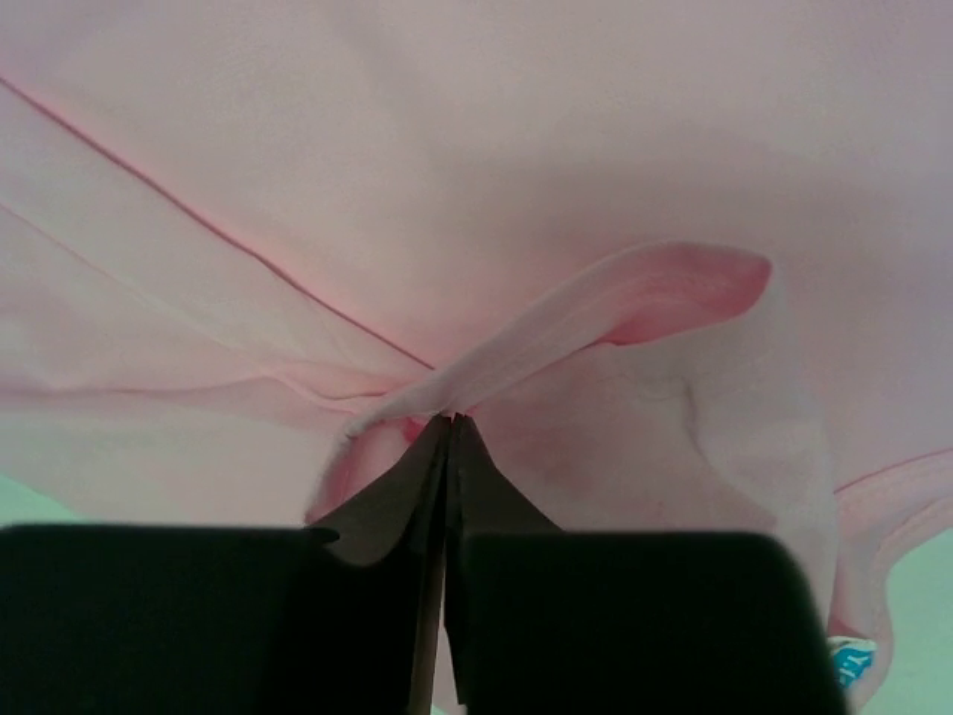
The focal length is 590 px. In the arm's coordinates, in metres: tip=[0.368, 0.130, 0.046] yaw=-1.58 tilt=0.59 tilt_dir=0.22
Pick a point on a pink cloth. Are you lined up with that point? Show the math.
Pink cloth: at (303, 227)
Where the gripper would land: (469, 395)
Error right in the picture ≈ -0.050 m
Error up in the picture ≈ 0.048 m
Picture right, in the arm's axes = (cos(yaw), sin(yaw)) = (cos(-1.58), sin(-1.58)) = (-0.009, -1.000)
Picture up, in the arm's axes = (-sin(yaw), cos(yaw)) = (1.000, -0.009)
Move = error right × picture right + error up × picture up = -0.050 × (-0.009, -1.000) + 0.048 × (1.000, -0.009) = (0.048, 0.050) m
New position = tip + move = (0.368, 0.130) + (0.048, 0.050) = (0.416, 0.180) m
Length of the move = √(0.048² + 0.050²) = 0.069 m
Lined up (within 0.02 m)? 0.069 ≥ 0.02, so no
